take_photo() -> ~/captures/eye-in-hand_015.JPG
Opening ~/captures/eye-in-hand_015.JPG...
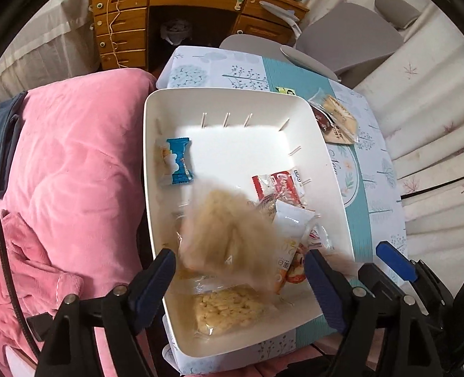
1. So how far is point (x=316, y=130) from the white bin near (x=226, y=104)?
142 millimetres
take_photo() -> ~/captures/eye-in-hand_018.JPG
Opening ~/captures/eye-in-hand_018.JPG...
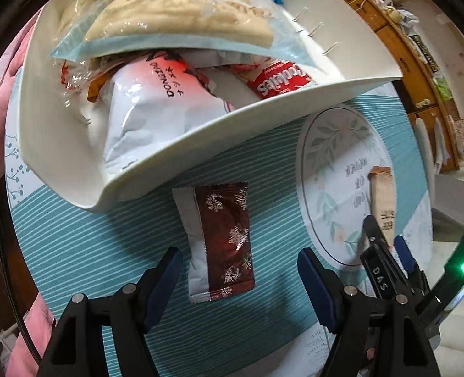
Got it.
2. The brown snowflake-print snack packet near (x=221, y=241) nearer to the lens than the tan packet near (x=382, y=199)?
yes
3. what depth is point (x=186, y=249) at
123 millimetres
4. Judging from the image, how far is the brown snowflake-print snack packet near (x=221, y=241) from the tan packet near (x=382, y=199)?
192 millimetres
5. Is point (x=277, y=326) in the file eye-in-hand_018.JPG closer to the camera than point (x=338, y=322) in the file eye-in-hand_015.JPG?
no
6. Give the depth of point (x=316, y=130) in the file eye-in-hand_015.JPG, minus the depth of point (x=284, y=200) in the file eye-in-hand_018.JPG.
121 millimetres
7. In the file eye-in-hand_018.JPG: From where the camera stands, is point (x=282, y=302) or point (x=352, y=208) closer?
point (x=282, y=302)
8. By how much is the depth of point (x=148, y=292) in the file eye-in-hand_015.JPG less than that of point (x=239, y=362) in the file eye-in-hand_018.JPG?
48 millimetres
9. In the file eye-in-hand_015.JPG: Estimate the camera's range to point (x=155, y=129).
258 millimetres
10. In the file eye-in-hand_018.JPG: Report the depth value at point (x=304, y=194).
156 millimetres
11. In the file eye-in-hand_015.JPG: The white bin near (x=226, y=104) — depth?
274 millimetres
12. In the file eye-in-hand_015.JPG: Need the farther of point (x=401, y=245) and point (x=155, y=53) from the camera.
point (x=155, y=53)
